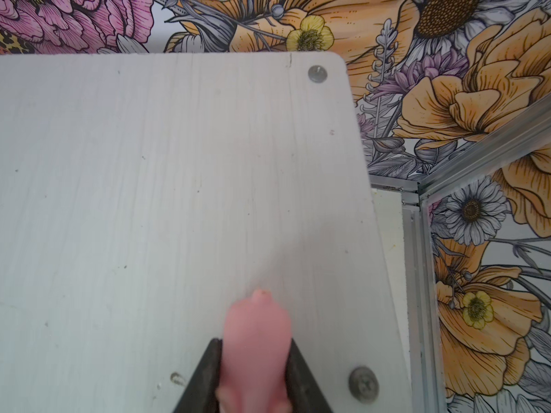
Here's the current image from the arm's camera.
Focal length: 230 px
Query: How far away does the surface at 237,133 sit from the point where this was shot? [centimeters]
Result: Looks like 13.5 cm.
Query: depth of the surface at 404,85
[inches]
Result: Somewhere near 14.3 in.
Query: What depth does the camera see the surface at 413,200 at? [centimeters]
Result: I'd estimate 56.5 cm.
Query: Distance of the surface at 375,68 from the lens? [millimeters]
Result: Looks like 341 mm.
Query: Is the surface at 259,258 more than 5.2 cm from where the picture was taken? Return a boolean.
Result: true
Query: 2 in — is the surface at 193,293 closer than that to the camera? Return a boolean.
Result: false
